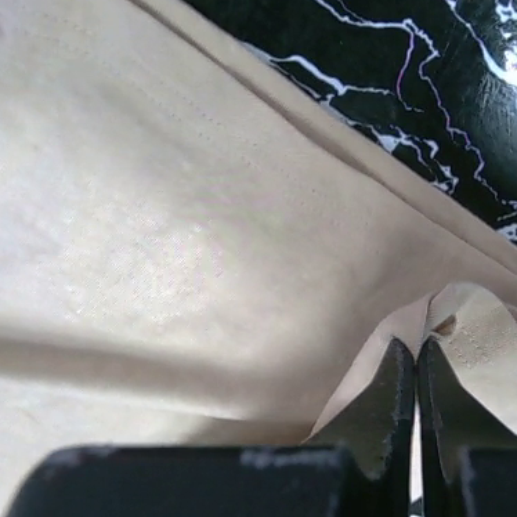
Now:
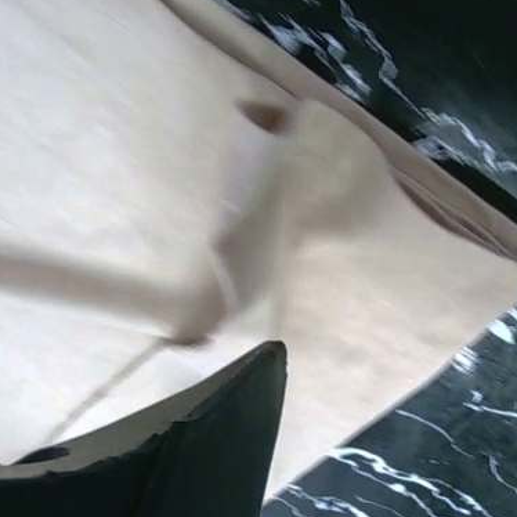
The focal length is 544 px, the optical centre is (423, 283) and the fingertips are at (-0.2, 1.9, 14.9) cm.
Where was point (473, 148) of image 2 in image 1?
out of view
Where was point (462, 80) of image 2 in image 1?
out of view
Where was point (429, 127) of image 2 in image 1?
[512, 216]
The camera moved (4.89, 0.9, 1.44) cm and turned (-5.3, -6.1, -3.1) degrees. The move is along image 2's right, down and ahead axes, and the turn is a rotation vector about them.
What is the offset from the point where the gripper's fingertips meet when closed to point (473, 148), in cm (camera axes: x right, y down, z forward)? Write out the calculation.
Match in image 1: out of view, so can't triangulate
Depth by eye ≈ 16.3 cm
Right of the camera = (x - centre x) · depth / focal length = (473 - 423) · 16.3 / 544 = 1.5 cm
Down from the camera = (y - centre y) · depth / focal length = (148 - 283) · 16.3 / 544 = -4.0 cm
Offset = (right, down, depth) - fingertips = (1.5, -4.0, 16.3) - (-0.2, 1.9, 14.9) = (1.7, -5.9, 1.4) cm
Between the fingers? no
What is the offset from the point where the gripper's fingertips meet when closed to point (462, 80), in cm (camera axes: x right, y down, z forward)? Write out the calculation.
Match in image 1: out of view, so can't triangulate
Depth by eye ≈ 15.1 cm
Right of the camera = (x - centre x) · depth / focal length = (462 - 423) · 15.1 / 544 = 1.1 cm
Down from the camera = (y - centre y) · depth / focal length = (80 - 283) · 15.1 / 544 = -5.6 cm
Offset = (right, down, depth) - fingertips = (1.1, -5.6, 15.1) - (-0.2, 1.9, 14.9) = (1.3, -7.5, 0.2) cm
Between the fingers? no
